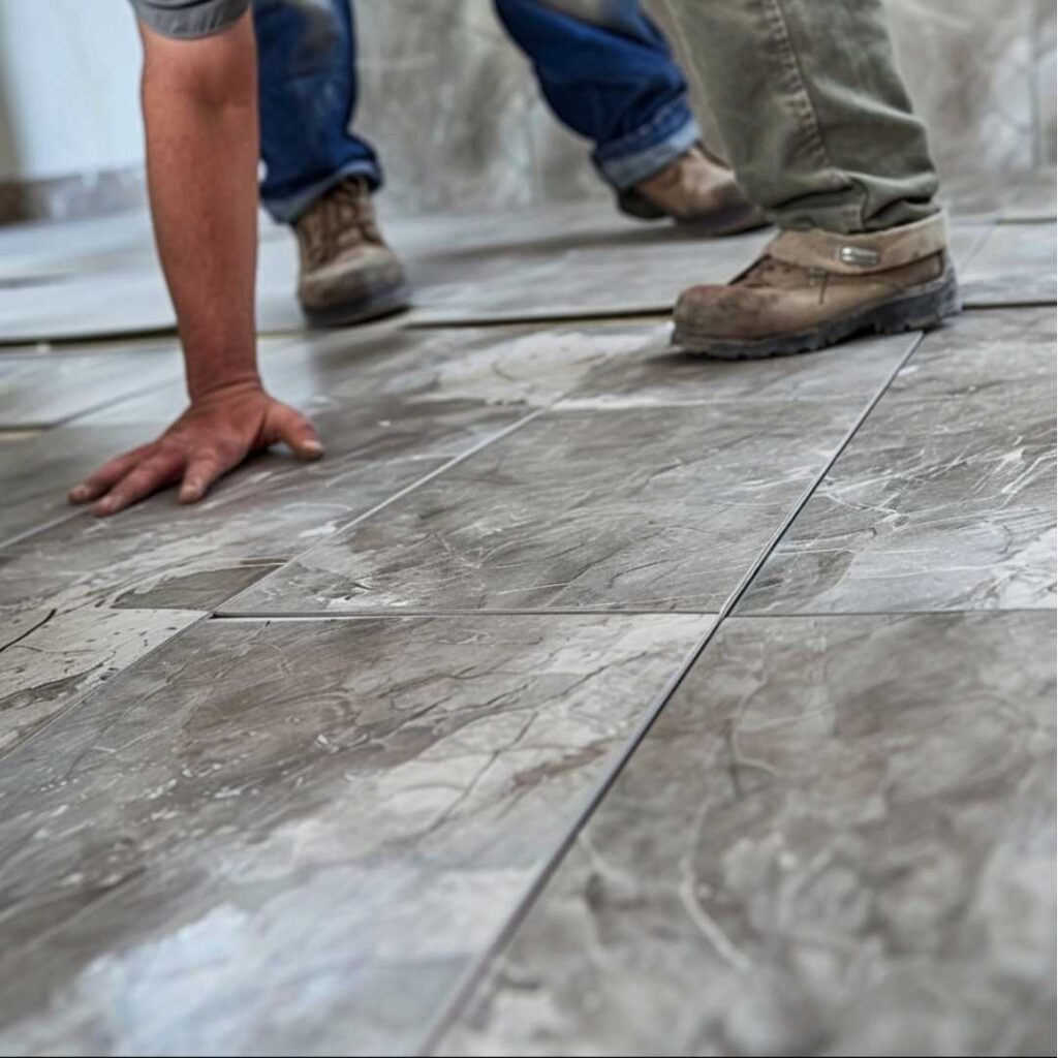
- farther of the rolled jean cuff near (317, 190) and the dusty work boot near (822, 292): The rolled jean cuff.
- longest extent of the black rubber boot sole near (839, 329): 0.28 m.
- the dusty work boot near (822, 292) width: 0.11 m.
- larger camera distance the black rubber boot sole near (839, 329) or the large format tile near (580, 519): The black rubber boot sole.
